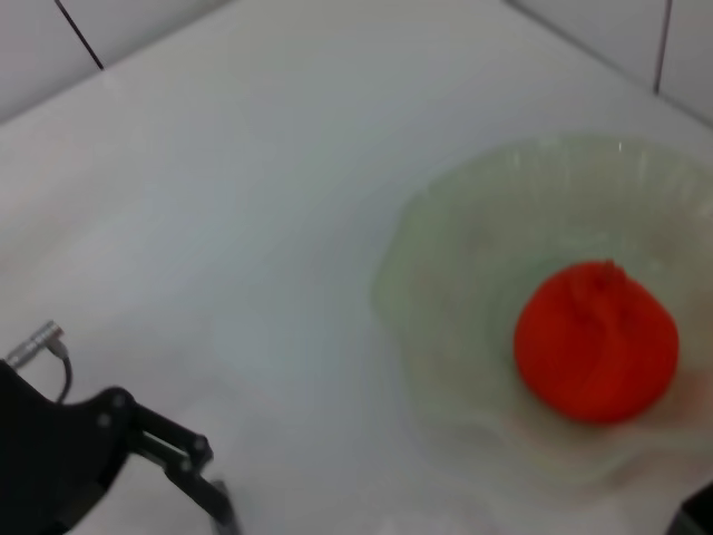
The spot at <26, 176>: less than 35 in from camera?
yes
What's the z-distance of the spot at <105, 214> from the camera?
Roughly 21.6 in.
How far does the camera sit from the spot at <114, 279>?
It's about 19.9 in away.
